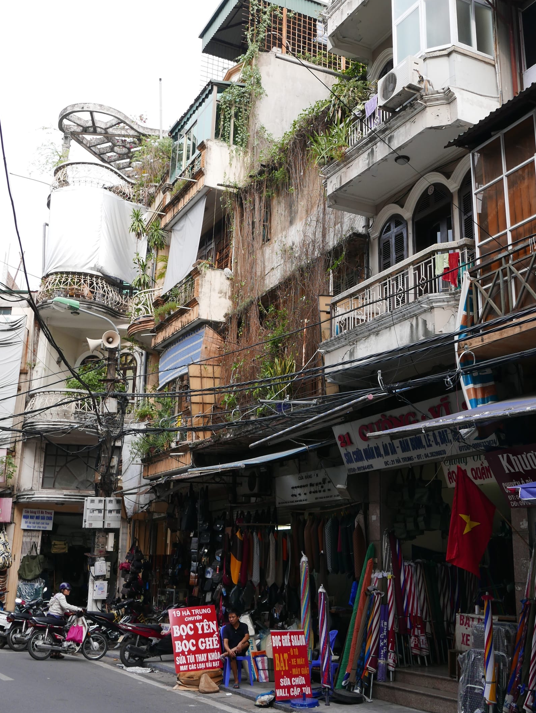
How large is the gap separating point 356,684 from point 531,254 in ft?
23.3

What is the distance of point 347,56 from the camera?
1509cm

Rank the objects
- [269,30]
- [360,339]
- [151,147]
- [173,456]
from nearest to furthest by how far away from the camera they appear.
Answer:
1. [360,339]
2. [173,456]
3. [269,30]
4. [151,147]

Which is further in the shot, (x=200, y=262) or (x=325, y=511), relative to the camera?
(x=200, y=262)

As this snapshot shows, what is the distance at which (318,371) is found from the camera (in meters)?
11.9

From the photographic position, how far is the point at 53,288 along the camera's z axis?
27.5 metres

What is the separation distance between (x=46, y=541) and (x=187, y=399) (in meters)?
12.7

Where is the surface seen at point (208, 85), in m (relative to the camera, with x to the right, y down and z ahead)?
(-1.74, -7.86, 20.72)

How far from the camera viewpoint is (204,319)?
18.7 meters

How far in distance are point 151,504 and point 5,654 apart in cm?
607

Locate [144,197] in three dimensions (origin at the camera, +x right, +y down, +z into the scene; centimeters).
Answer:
(-461, -595, 2694)

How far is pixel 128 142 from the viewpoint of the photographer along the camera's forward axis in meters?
30.5

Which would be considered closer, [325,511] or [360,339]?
[360,339]

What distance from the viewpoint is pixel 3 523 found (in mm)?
26331

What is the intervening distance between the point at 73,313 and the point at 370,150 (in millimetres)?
18238

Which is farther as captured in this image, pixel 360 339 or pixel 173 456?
pixel 173 456

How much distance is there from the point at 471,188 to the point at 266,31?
526 inches

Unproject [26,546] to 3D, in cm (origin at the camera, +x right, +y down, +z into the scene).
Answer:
(-863, 680, 2632)

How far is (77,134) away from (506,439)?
1017 inches

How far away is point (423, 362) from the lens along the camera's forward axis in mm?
11348

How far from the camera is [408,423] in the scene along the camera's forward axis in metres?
11.9

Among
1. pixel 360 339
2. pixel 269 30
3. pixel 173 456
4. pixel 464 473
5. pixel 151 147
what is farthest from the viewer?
pixel 151 147

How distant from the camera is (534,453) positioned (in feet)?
30.3
